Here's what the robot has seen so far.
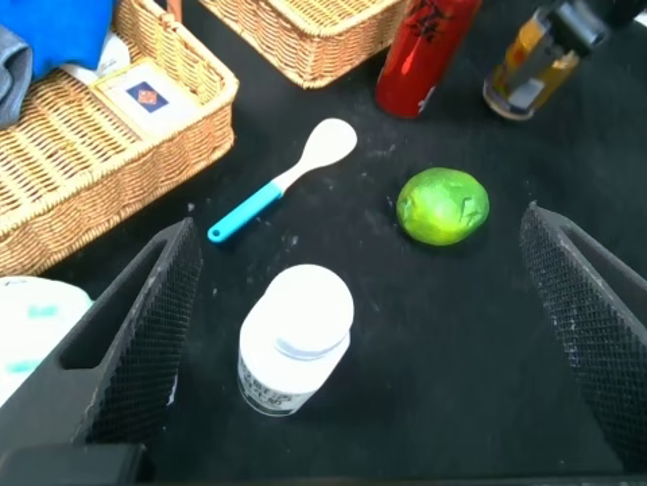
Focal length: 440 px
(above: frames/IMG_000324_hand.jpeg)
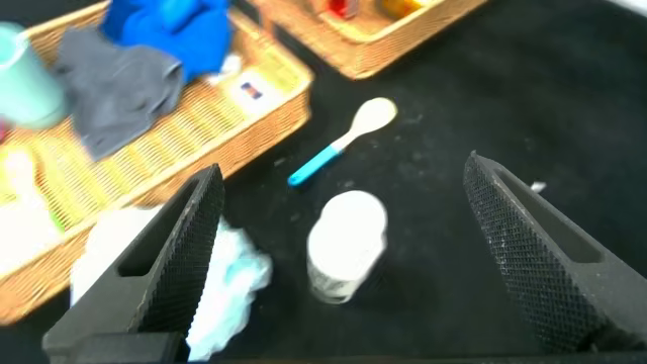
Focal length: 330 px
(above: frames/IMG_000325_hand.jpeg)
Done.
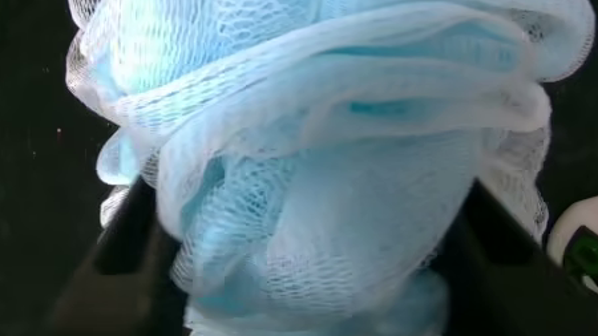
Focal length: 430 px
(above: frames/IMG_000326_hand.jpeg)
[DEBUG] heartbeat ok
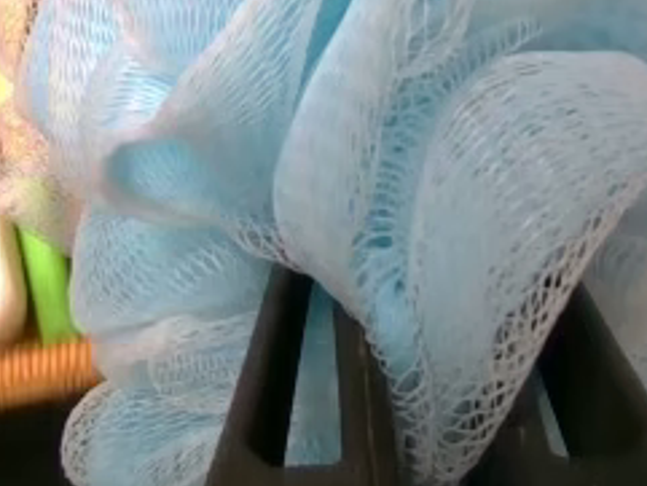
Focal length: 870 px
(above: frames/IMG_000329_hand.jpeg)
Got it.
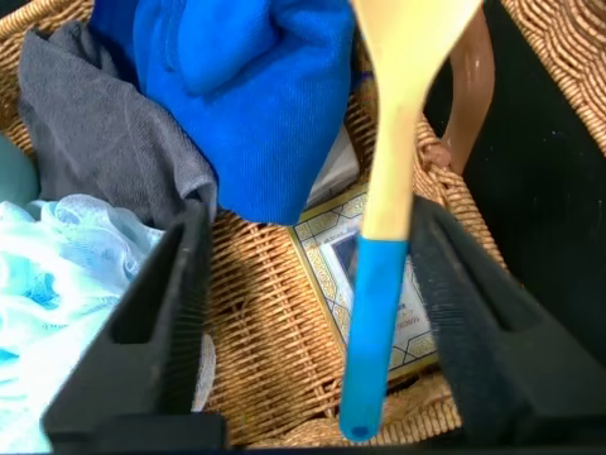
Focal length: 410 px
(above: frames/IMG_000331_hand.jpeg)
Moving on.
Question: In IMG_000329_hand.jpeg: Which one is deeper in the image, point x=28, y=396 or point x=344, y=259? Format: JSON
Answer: {"estimate": "point x=28, y=396"}

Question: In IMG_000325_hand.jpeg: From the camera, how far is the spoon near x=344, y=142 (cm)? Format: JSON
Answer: {"estimate_cm": 42.2}

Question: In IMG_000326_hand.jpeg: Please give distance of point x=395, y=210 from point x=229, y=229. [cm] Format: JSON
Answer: {"estimate_cm": 3.0}

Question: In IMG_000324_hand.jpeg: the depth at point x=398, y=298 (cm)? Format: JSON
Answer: {"estimate_cm": 36.2}

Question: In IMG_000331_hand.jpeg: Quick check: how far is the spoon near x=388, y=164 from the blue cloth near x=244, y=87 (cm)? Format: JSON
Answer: {"estimate_cm": 10.7}

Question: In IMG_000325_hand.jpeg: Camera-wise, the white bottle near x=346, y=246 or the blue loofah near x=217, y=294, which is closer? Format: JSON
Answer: {"estimate": "white bottle"}

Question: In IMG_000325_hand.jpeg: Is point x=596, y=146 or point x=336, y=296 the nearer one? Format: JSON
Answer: {"estimate": "point x=336, y=296"}

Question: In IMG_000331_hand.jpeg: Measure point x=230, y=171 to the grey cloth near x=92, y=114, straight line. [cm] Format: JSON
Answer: {"estimate_cm": 11.6}

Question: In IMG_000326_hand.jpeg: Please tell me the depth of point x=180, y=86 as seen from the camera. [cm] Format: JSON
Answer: {"estimate_cm": 7.2}

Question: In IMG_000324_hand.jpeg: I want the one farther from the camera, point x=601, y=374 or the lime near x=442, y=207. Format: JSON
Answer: {"estimate": "lime near x=442, y=207"}

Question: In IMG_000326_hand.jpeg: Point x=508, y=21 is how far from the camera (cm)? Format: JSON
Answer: {"estimate_cm": 7.9}

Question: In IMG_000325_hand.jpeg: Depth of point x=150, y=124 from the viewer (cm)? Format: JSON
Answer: {"estimate_cm": 41.9}

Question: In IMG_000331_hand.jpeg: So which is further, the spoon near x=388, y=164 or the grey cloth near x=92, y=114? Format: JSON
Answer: {"estimate": "grey cloth"}

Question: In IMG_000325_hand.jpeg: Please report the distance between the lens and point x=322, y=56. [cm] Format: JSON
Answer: {"estimate_cm": 51.0}

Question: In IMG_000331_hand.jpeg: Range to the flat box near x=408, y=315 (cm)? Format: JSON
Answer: {"estimate_cm": 20.9}

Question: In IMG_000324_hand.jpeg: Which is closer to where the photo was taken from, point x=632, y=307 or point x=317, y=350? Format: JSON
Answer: {"estimate": "point x=632, y=307"}

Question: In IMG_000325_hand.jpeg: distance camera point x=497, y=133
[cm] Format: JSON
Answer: {"estimate_cm": 44.4}

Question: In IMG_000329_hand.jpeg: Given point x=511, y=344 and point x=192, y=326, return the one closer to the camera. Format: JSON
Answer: {"estimate": "point x=511, y=344"}

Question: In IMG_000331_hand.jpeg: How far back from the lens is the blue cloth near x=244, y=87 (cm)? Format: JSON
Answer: {"estimate_cm": 18.7}

